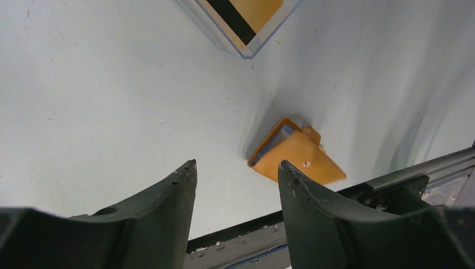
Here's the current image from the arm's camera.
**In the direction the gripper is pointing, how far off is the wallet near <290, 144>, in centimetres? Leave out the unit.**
8.7

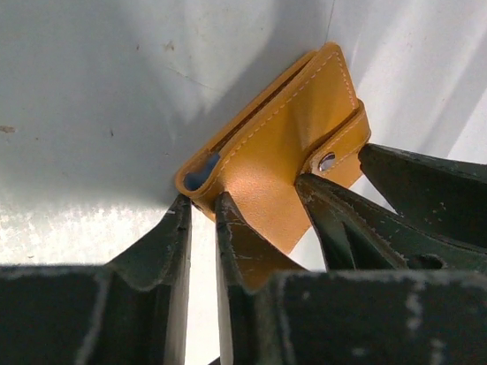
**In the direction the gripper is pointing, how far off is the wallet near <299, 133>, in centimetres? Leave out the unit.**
2.4

